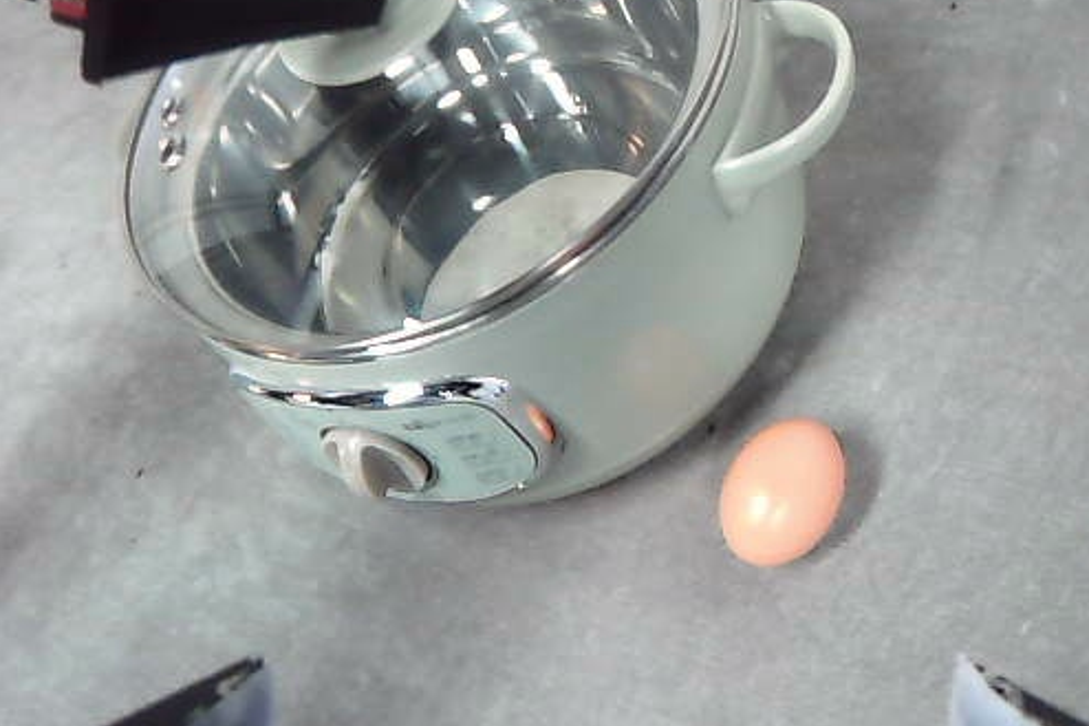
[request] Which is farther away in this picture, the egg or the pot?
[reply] The pot.
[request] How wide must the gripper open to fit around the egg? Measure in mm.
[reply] 44 mm.
